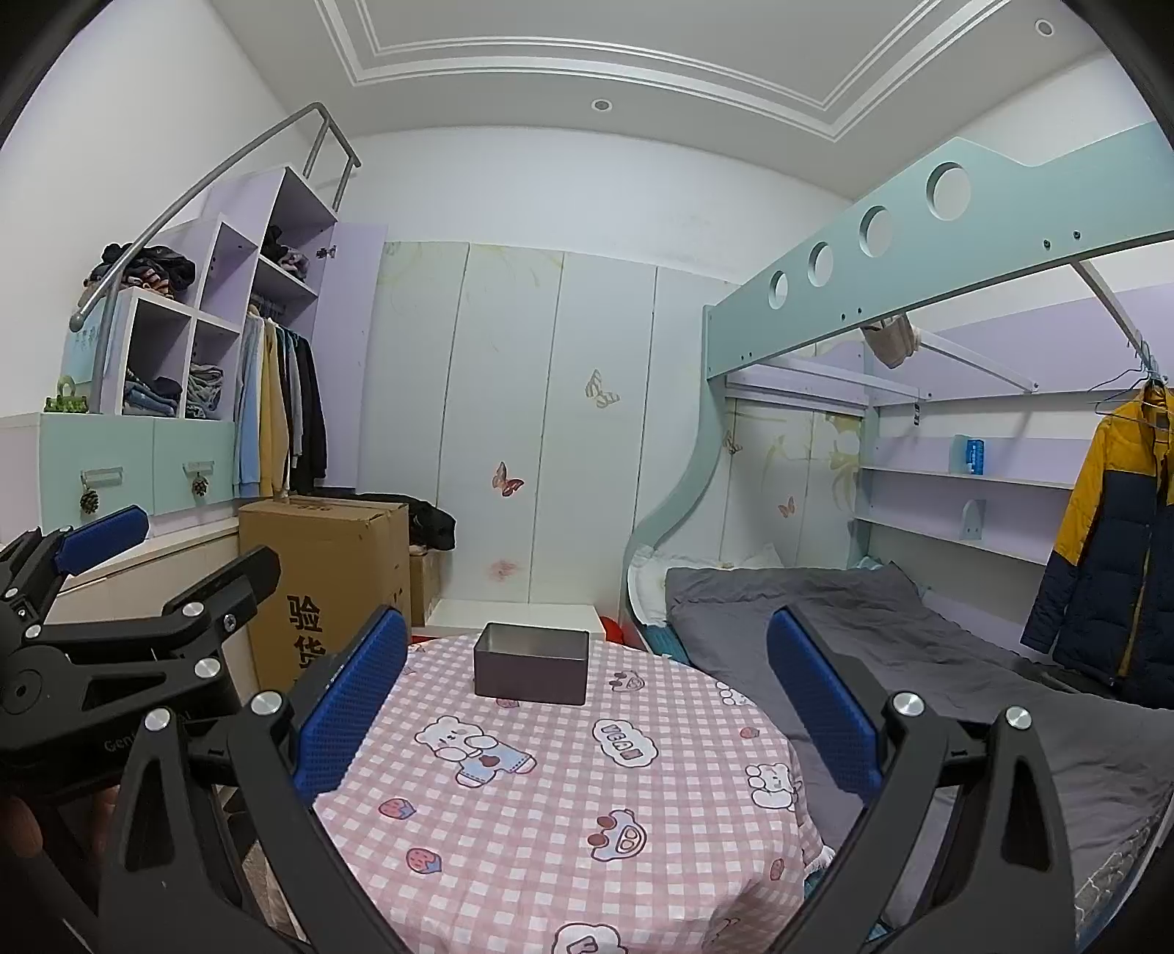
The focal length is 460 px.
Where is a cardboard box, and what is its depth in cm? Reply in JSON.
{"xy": [425, 564], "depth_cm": 144.2}
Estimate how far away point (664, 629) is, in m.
1.451
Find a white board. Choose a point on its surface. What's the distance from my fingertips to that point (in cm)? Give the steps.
Where the fingertips would meet: pixel (589, 604), depth: about 12.9 cm
White board: pixel (588, 472), depth: about 177.5 cm
Forward = object depth - fingertip depth = 177.5 - 12.9 = 164.6 cm
Right of the fingertips: about 1.2 cm
Down from the fingertips: about -6.3 cm
Straight-line distance = sqrt(forward^2 + right^2 + down^2) = sqrt(164.6^2 + 1.2^2 + (-6.3)^2) = 164.7 cm
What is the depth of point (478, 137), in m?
1.636
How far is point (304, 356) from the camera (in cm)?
137.1
